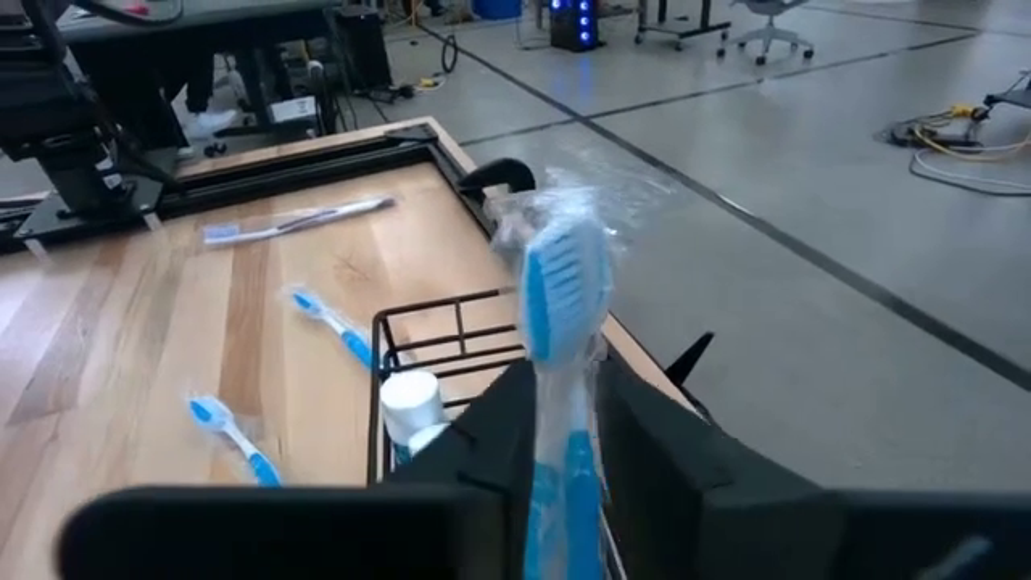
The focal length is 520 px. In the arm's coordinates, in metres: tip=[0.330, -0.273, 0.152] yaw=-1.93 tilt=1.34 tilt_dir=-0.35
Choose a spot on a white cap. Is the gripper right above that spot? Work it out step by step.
White cap: pixel (409, 392)
Going straight down, the gripper lands at: (566, 380)
Gap right in the picture ~ -0.056 m
Gap up in the picture ~ 0.062 m (measured parallel to the ground, though from here the point appears below the landing spot)
Picture right, in the arm's axes = (cos(yaw), sin(yaw)) = (cos(-1.93), sin(-1.93)) = (-0.352, -0.936)
Picture up, in the arm's axes = (-sin(yaw), cos(yaw)) = (0.936, -0.352)
Move = gap right * picture right + gap up * picture up = -0.056 * (-0.352, -0.936) + 0.062 * (0.936, -0.352) = (0.078, 0.031) m
Target = tip + move = (0.330, -0.273) + (0.078, 0.031) = (0.408, -0.242) m
Length of the move = sqrt(0.078**2 + 0.031**2) = 0.084 m
Lined up (within 0.02 m)? 0.084 >= 0.02, so no
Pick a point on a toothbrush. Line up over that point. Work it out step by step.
Toothbrush: pixel (213, 416)
Going straight down, the gripper lands at: (566, 380)
Gap right in the picture ~ -0.202 m
Gap up in the picture ~ 0.136 m (measured parallel to the ground, though from here the point appears below the landing spot)
Picture right, in the arm's axes = (cos(yaw), sin(yaw)) = (cos(-1.93), sin(-1.93)) = (-0.352, -0.936)
Picture up, in the arm's axes = (-sin(yaw), cos(yaw)) = (0.936, -0.352)
Move = gap right * picture right + gap up * picture up = -0.202 * (-0.352, -0.936) + 0.136 * (0.936, -0.352) = (0.198, 0.141) m
Target = tip + move = (0.330, -0.273) + (0.198, 0.141) = (0.528, -0.132) m
Length of the move = sqrt(0.198**2 + 0.141**2) = 0.243 m
Lined up already (within 0.02 m)? 0.243 >= 0.02, so no
